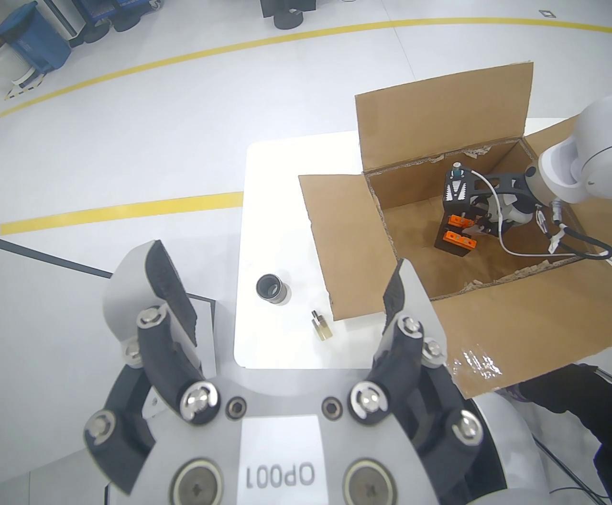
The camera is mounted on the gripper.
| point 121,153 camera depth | 155.5 cm. |
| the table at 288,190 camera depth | 59.1 cm. |
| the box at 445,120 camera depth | 34.9 cm. |
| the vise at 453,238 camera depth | 42.8 cm. |
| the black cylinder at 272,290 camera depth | 44.7 cm. |
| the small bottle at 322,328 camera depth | 46.5 cm. |
